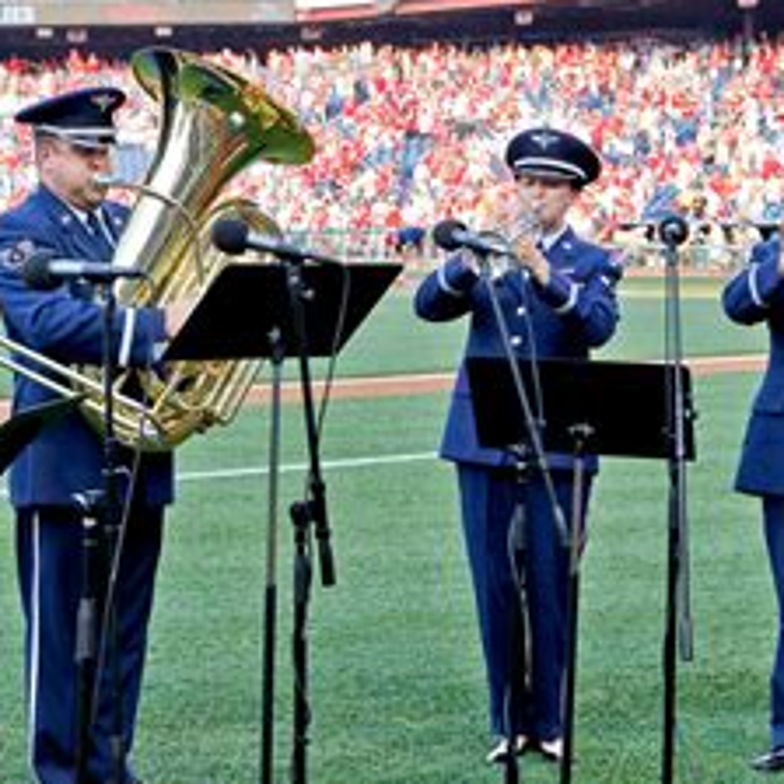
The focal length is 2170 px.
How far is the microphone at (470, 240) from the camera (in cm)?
571.1
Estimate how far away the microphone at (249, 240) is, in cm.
456.2
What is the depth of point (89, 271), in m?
4.318
